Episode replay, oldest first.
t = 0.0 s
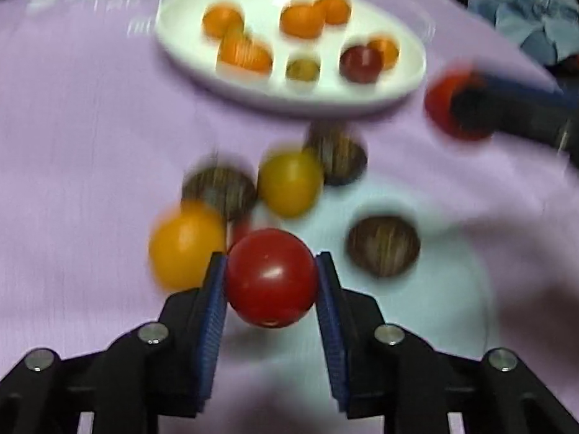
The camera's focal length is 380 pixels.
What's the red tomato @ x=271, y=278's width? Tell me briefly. The red tomato @ x=271, y=278: about 0.03 m.
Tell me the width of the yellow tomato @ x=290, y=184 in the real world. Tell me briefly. Best guess: 0.03 m.
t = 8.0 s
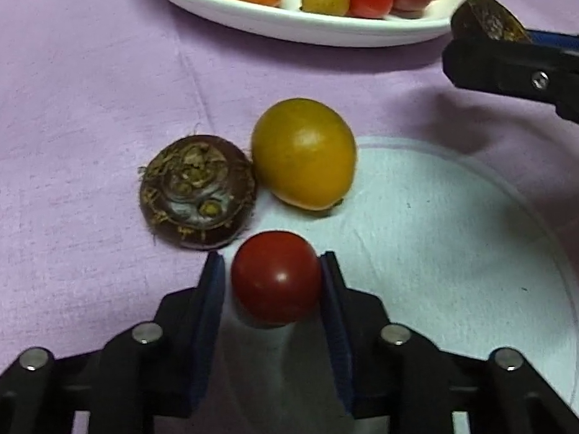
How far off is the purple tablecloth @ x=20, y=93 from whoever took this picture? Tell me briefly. 0.16 m from the camera.
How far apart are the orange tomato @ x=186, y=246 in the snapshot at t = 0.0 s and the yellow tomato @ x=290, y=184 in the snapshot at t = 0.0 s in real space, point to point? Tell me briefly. About 0.06 m apart.
